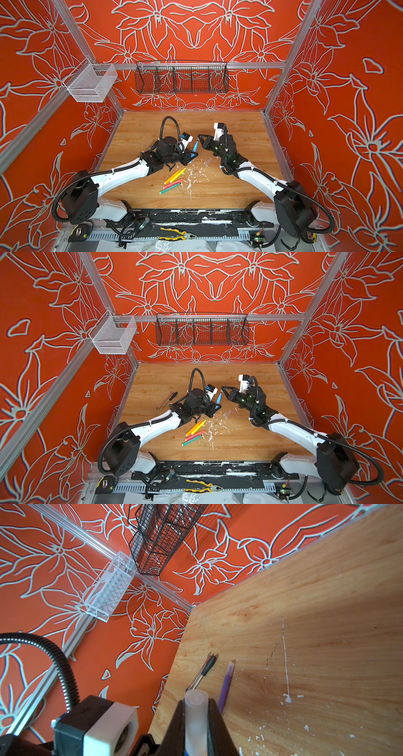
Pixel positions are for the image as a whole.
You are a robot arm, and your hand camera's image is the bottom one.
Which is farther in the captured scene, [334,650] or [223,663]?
[223,663]

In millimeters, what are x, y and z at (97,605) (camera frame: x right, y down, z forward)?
(-356, -67, 508)

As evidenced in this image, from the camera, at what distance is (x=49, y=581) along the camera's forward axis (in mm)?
563

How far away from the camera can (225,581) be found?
0.63 metres

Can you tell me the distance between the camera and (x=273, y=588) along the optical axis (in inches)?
15.81

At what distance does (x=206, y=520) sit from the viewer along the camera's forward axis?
1.440 ft

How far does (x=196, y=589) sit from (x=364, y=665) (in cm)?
64.1

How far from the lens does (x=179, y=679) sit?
611 millimetres

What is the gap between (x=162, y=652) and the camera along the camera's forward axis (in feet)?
2.52

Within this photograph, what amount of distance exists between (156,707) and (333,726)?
68.8cm

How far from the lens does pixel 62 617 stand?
22.36 inches

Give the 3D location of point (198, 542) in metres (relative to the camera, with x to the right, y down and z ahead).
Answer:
(0.005, -0.284, 0.514)

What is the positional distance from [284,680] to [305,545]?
1.173 ft

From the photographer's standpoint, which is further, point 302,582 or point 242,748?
point 302,582

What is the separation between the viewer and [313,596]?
0.30 metres

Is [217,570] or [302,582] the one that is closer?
[302,582]

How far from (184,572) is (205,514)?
26.7 cm
